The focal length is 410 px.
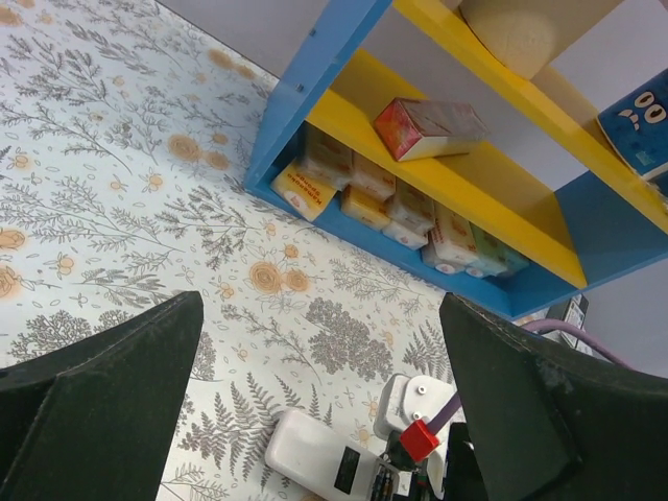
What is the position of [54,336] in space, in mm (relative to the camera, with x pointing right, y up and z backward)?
(-211, -64, -315)

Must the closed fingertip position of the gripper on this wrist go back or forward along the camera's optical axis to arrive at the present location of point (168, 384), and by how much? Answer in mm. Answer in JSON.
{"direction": "back", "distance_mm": 30}

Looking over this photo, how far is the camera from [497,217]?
0.534 metres

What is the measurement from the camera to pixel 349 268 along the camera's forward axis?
53.9cm

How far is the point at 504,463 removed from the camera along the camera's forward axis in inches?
3.89

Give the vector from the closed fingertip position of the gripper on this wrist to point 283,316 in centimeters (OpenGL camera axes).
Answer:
(-4.5, -5.0, -29.5)

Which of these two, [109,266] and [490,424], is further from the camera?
[109,266]

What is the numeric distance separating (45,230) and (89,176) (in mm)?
72

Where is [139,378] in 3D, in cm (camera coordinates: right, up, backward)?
(-4.6, -3.1, -10.1)

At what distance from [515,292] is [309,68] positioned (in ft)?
1.676

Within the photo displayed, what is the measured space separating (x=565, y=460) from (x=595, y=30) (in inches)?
28.46

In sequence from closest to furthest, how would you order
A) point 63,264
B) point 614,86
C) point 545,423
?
point 545,423, point 63,264, point 614,86

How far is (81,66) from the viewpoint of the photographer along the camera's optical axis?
1.487 ft

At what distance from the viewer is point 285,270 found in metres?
0.477

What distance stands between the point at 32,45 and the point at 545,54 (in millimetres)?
524

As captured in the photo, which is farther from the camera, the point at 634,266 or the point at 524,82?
the point at 634,266

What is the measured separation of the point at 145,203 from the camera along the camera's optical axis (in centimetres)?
41.6

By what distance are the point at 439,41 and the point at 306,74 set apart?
14.6 centimetres

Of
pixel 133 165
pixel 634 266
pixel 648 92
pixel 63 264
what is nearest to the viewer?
pixel 63 264

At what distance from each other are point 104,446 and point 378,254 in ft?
1.668

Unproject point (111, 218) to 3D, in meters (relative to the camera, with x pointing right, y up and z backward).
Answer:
(-0.205, 0.034, -0.388)

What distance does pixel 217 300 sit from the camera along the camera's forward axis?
410 mm

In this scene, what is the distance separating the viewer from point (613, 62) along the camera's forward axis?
2.032 feet

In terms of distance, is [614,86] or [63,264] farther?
[614,86]

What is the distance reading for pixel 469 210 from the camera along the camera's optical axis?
0.499m

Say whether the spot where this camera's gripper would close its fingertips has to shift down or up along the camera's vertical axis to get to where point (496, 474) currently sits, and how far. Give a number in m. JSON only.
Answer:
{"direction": "down", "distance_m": 0.038}

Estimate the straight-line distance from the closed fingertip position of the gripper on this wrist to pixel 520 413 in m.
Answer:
0.076
